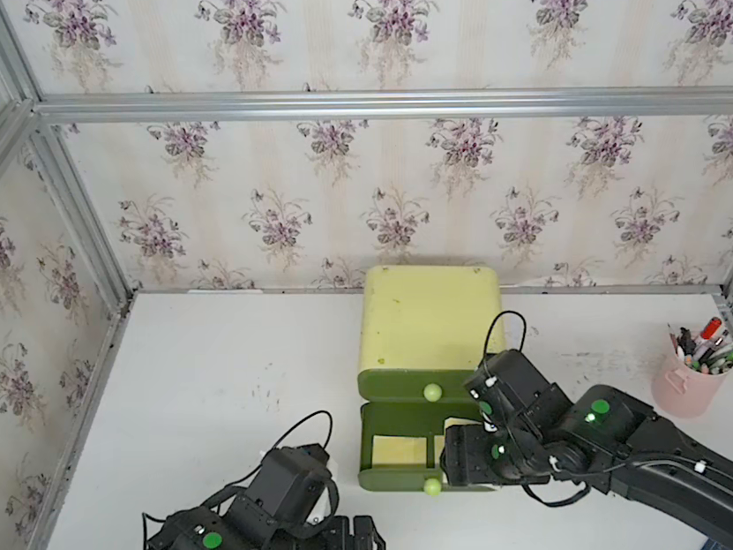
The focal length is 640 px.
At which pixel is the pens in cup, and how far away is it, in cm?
(711, 350), 101.5 cm
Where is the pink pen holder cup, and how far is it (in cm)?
(678, 389), 99.8 cm
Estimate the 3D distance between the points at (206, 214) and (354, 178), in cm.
27.1
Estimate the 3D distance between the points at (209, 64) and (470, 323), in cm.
53.7
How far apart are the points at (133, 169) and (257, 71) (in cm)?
27.4
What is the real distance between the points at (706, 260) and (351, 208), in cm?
68.7
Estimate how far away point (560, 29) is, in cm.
91.9
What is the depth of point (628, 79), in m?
0.977
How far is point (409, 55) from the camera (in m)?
0.943
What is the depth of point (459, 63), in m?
0.949
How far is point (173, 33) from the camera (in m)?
0.907
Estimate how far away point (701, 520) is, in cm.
50.0
